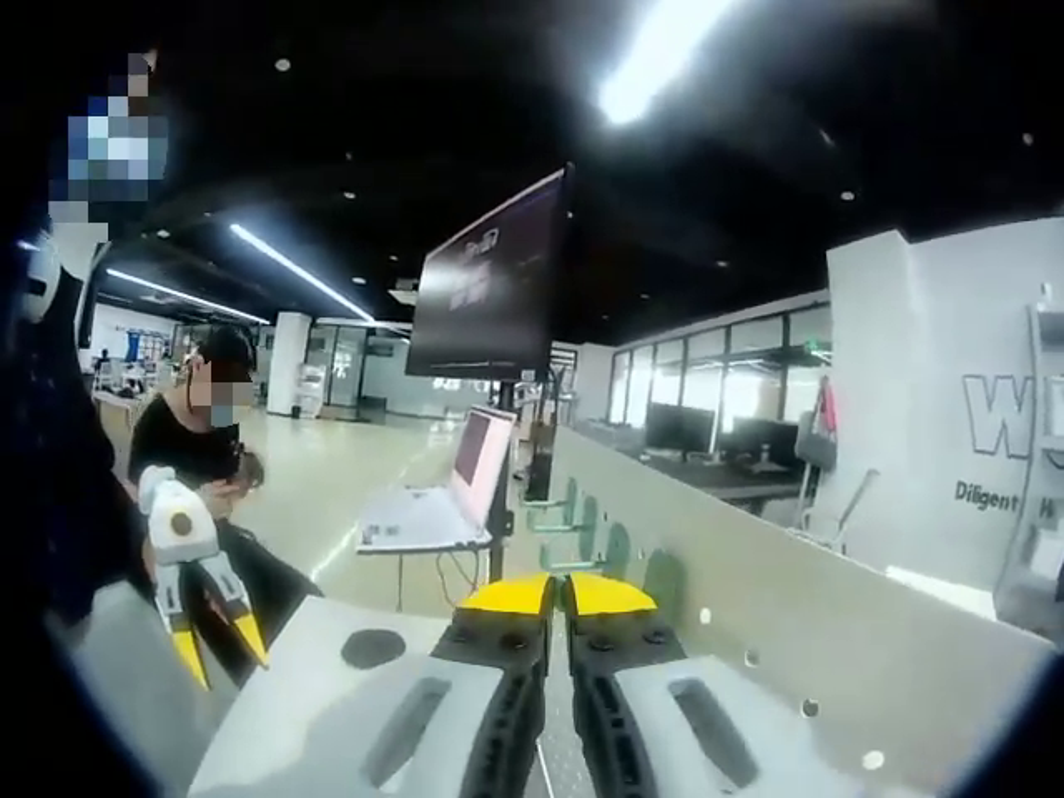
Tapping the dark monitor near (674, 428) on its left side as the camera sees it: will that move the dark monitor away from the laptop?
yes
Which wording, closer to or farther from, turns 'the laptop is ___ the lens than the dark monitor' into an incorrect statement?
farther from
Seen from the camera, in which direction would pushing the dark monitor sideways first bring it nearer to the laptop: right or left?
left
